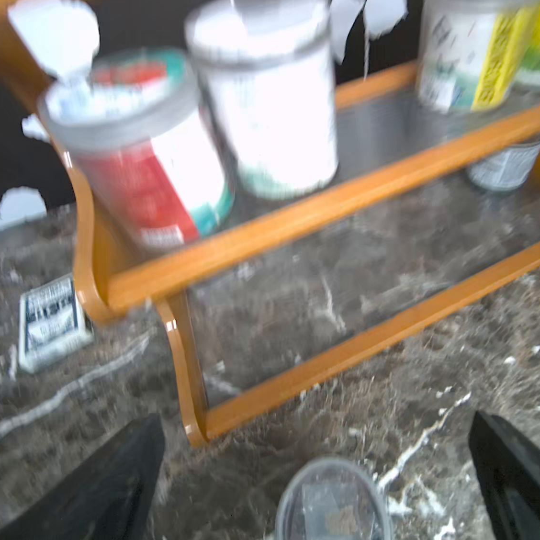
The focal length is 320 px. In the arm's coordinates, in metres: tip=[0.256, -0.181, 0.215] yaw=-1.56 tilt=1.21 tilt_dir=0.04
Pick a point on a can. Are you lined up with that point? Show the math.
Can: pixel (128, 120)
Where the gripper would land, going straight down: (339, 498)
Error right in the picture ≈ -0.089 m
Error up in the picture ≈ 0.123 m
Picture right, in the arm's axes = (cos(yaw), sin(yaw)) = (cos(-1.56), sin(-1.56)) = (0.011, -1.000)
Picture up, in the arm's axes = (-sin(yaw), cos(yaw)) = (1.000, 0.011)
Move = error right * picture right + error up * picture up = -0.089 * (0.011, -1.000) + 0.123 * (1.000, 0.011) = (0.122, 0.090) m
Target = tip + move = (0.256, -0.181) + (0.122, 0.090) = (0.378, -0.091) m
Length of the move = sqrt(0.122^2 + 0.090^2) = 0.152 m
Lined up (within 0.02 m)? 0.152 >= 0.02, so no
